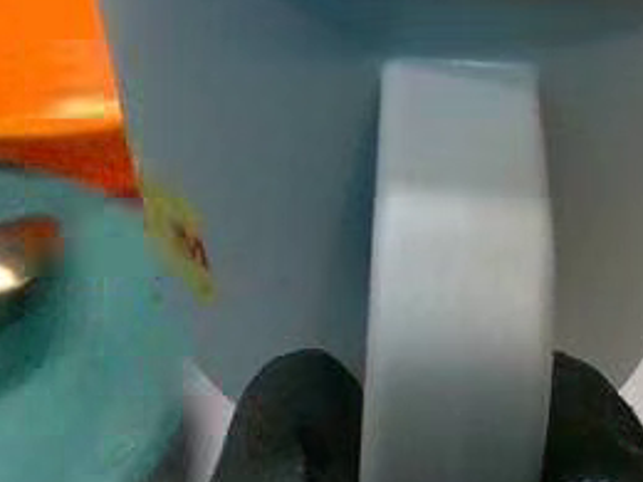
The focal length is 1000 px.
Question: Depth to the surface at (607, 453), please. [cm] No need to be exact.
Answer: about 7 centimeters

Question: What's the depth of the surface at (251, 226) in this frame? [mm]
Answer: about 111 millimeters

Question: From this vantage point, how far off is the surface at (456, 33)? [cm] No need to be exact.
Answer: about 8 centimeters

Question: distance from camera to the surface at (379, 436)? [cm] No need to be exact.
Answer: about 7 centimeters

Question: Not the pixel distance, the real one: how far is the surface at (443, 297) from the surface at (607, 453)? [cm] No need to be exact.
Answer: about 2 centimeters

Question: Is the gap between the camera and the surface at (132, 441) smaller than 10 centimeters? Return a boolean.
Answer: false

